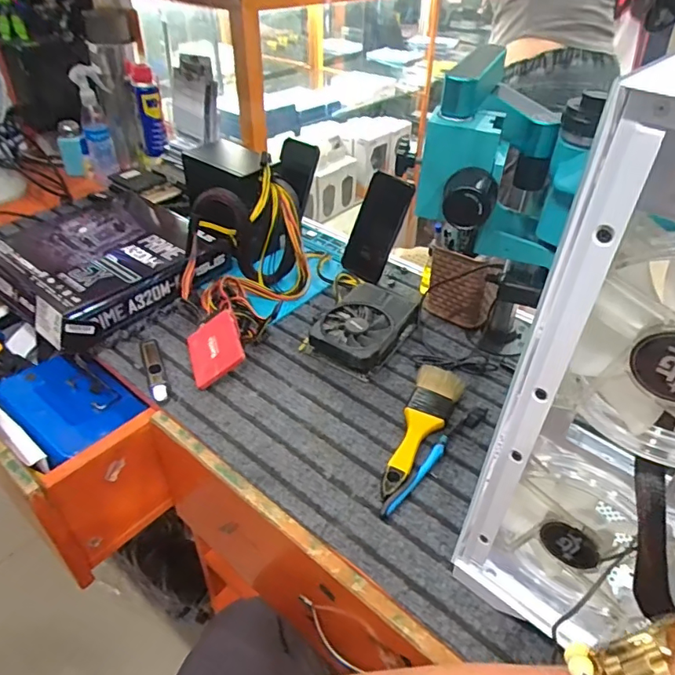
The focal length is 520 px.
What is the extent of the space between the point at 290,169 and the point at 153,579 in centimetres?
84.7

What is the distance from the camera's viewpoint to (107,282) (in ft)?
2.37

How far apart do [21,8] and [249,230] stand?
72.0cm

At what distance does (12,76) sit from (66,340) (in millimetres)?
701

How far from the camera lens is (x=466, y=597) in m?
0.45

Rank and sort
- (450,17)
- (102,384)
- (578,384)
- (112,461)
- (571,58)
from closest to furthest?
(578,384)
(112,461)
(102,384)
(571,58)
(450,17)

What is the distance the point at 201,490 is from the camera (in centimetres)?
75.8

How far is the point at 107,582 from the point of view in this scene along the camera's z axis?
114.2 centimetres

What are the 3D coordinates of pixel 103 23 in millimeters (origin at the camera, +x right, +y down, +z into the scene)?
(-469, -632, 1037)

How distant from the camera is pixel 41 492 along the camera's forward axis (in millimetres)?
536

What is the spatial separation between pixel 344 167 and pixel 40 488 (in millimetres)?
1075

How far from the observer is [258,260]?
78.6cm

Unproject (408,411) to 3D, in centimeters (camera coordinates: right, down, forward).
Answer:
(8.2, 8.6, 59.6)

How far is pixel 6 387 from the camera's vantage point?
69.2 cm

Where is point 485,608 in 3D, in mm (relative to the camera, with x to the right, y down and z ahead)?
(127, 232, 442)

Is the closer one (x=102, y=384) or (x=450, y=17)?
(x=102, y=384)

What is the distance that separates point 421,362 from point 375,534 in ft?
0.81

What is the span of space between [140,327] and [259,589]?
39.6 cm

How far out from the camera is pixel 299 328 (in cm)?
73.2

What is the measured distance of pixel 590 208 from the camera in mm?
239

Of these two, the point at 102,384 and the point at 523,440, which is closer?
the point at 523,440

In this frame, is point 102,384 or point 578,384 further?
point 102,384

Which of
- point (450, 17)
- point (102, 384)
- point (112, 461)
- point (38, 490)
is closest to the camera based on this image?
point (38, 490)
